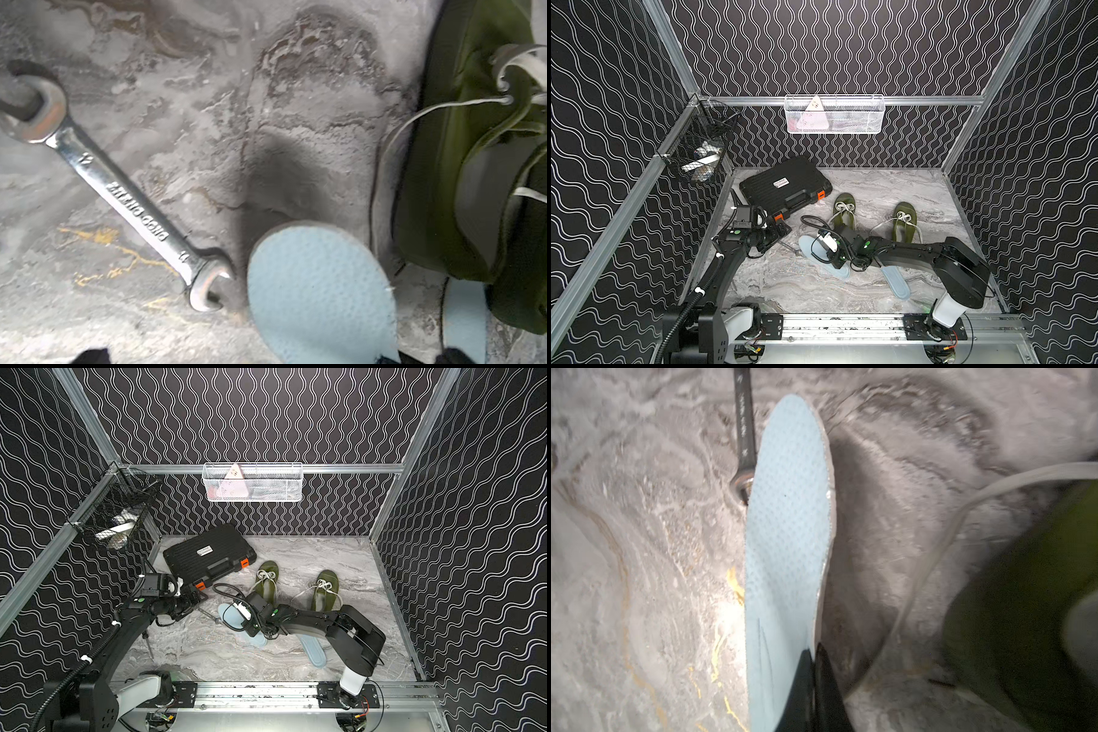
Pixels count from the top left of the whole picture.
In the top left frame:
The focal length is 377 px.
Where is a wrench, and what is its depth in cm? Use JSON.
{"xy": [116, 193], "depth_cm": 17.9}
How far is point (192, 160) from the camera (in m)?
0.205
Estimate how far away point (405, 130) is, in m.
0.318
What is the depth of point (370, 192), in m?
0.299
